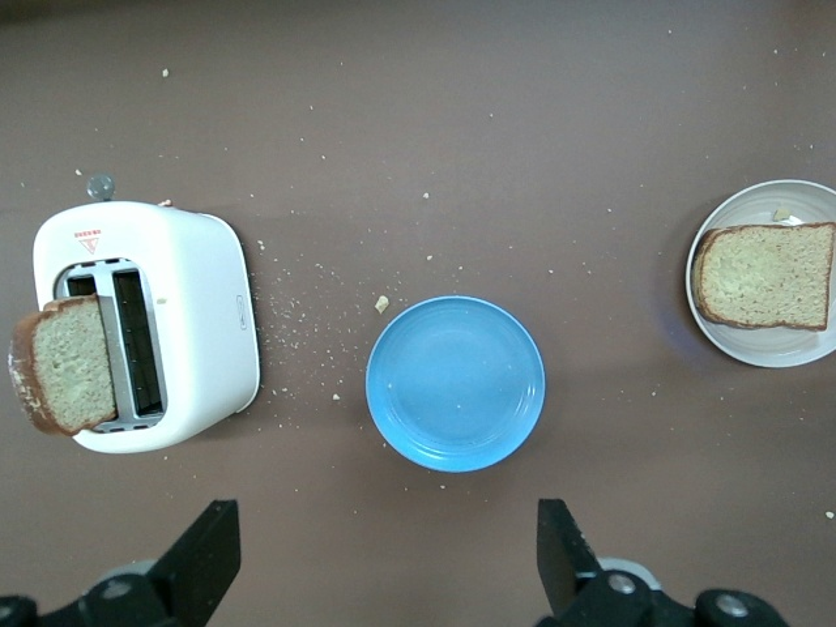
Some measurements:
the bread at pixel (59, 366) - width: 0.074 meters
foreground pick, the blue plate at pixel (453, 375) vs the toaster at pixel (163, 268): the toaster
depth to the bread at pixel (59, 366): 0.387 meters
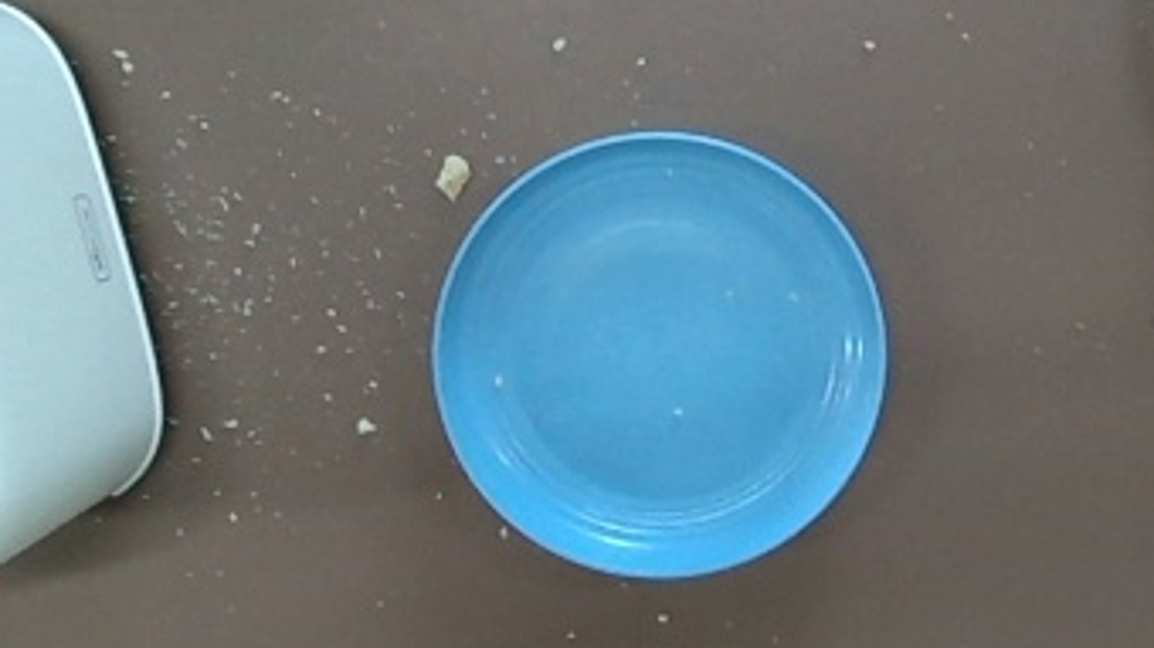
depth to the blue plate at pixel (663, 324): 0.589 meters
